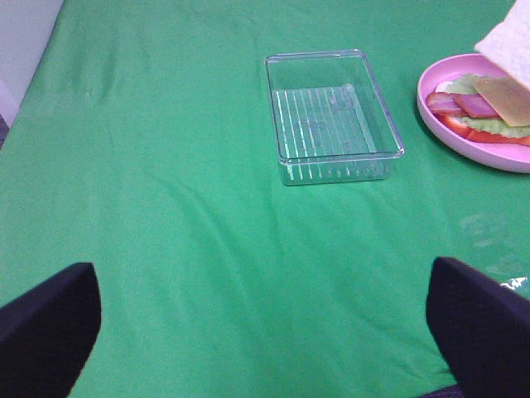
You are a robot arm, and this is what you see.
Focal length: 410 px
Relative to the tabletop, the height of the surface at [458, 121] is 2.5 cm.
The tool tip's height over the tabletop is 24.5 cm.
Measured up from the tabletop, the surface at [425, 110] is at 2.9 cm.
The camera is 35.8 cm above the tabletop.
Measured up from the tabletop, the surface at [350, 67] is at 3.1 cm.
